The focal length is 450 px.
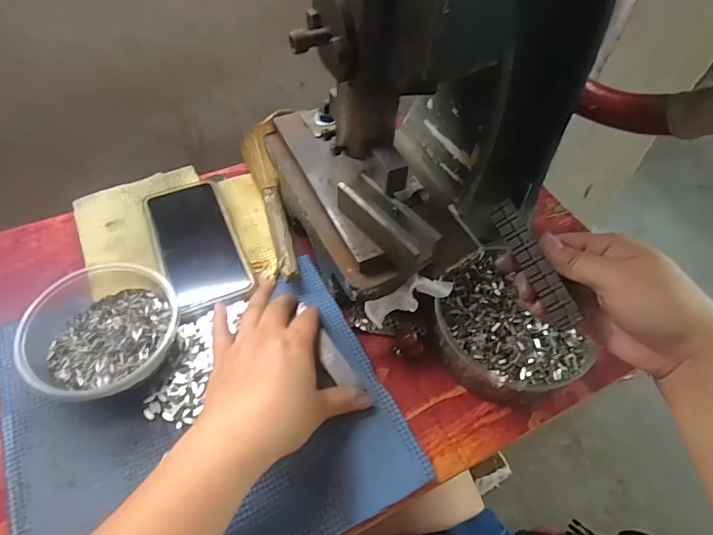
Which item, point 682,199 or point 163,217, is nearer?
point 163,217

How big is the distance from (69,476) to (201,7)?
537 millimetres

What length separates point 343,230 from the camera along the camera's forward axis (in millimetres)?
372

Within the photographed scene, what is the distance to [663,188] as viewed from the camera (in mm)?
1805

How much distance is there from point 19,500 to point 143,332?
137 mm

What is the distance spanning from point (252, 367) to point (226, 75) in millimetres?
481

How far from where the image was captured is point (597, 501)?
3.404 feet

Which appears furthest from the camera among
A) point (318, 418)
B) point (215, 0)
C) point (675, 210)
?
point (675, 210)

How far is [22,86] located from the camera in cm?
54.5

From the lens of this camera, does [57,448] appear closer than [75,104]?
Yes

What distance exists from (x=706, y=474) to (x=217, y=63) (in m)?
0.665

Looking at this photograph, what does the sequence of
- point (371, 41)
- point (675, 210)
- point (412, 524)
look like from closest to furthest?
point (371, 41)
point (412, 524)
point (675, 210)

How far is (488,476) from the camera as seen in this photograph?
1048 millimetres

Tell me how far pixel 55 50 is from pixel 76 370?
0.412m

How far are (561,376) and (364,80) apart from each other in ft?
0.883

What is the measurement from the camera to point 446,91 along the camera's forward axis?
1.271 ft

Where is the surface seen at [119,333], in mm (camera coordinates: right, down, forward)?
(-193, 54, 368)

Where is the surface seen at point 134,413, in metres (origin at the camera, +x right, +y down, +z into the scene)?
(-0.172, 0.113, 0.351)

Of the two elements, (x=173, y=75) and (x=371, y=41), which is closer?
(x=371, y=41)

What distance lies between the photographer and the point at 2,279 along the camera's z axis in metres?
0.433

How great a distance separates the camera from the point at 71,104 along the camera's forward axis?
58.1 centimetres

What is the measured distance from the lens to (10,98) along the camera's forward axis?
0.548 metres

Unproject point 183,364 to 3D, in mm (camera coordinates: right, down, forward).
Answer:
(-142, 79, 372)
